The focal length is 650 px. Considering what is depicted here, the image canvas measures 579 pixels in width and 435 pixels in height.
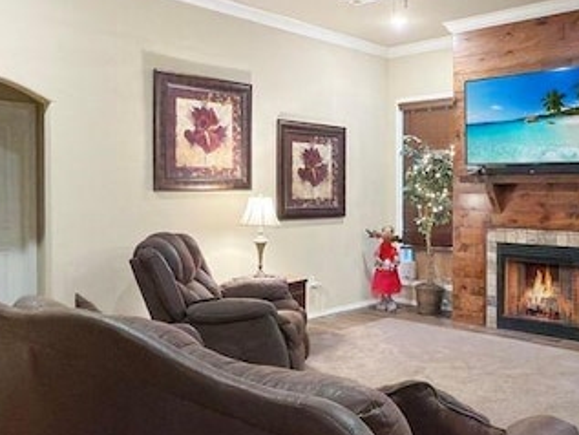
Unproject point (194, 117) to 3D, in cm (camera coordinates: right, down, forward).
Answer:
(-77, -81, 558)

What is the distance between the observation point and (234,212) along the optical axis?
5.91 m

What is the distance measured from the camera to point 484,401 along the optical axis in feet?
12.7

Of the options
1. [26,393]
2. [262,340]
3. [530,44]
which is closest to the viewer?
[26,393]

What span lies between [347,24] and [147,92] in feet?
7.34

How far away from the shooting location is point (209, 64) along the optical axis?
5.74 meters

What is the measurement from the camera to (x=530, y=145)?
563 centimetres

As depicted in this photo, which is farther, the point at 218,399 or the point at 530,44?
the point at 530,44

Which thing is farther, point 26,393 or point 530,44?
point 530,44

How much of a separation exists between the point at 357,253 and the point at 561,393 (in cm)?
345

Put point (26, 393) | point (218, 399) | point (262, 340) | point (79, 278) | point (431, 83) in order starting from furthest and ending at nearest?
point (431, 83), point (79, 278), point (262, 340), point (26, 393), point (218, 399)

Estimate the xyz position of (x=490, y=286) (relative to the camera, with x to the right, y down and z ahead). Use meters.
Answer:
(1.96, 0.67, 6.11)

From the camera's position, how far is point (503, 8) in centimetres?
584

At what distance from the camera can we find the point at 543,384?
13.6 ft

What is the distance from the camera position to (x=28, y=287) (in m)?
5.67

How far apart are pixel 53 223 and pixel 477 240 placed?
12.5 feet

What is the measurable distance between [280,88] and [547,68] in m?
2.45

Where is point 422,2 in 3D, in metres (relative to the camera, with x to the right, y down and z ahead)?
(1.18, -1.86, 5.73)

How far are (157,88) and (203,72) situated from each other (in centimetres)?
52

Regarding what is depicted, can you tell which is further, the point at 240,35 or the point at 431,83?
the point at 431,83

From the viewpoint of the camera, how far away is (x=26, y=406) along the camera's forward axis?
2.29 metres

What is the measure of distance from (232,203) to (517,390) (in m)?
2.99

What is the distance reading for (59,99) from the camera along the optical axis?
4827 millimetres
